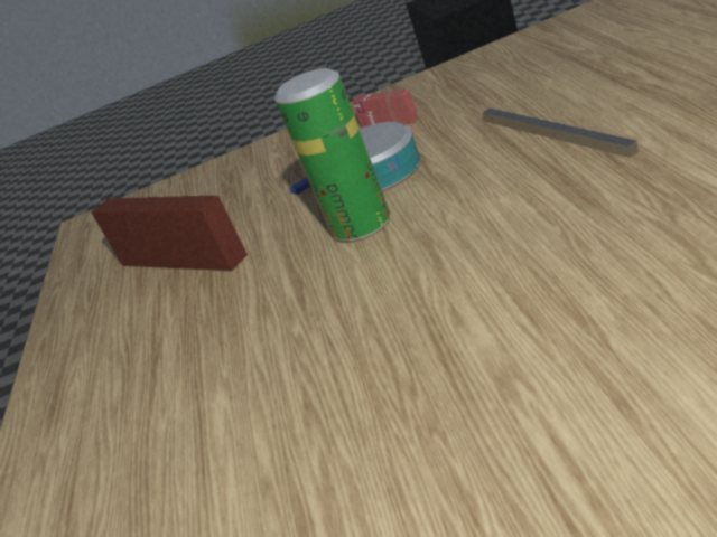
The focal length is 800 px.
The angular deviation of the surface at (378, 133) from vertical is 90 degrees.
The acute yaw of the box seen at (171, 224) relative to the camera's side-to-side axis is 31 degrees.
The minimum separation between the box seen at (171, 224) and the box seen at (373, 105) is 23 cm.
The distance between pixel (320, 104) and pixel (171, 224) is 19 cm.
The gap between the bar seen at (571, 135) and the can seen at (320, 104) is 15 cm.
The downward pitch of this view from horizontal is 30 degrees.
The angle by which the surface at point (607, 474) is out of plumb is 90 degrees.
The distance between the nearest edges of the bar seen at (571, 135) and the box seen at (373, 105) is 9 cm.
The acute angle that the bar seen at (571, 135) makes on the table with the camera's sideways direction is 59 degrees.
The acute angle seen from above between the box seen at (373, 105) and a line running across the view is 29 degrees.
